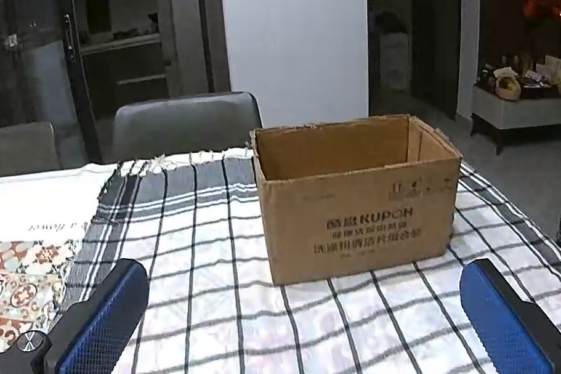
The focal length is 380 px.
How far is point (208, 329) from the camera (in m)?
0.386
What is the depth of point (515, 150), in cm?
239.8
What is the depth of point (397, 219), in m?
0.429
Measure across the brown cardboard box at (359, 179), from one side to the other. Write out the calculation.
True size ~ 20.5 cm
Edges: (352, 121), (372, 269)
Size in the image = sqrt((372 - 352)**2 + (269 - 121)**2) = 149 px
